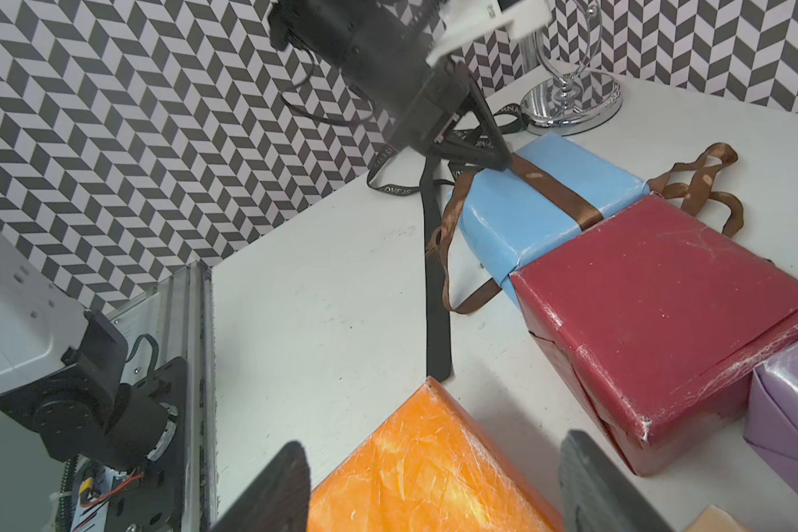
The dark red box at pixel (656, 310) left of the gripper?
Answer: nope
Estimate how much forward motion is left before the fingertips draw even with the orange box at pixel (426, 497).
Answer: 6.5 centimetres
State whether the brown ribbon at pixel (694, 192) appears left or right of the gripper.
Answer: right
Relative to my fingertips, how far to the side is the orange box at pixel (426, 497)?
Answer: right: 0.7 centimetres
Relative to the gripper, is the light blue box at pixel (513, 226) on the left?
Answer: nope
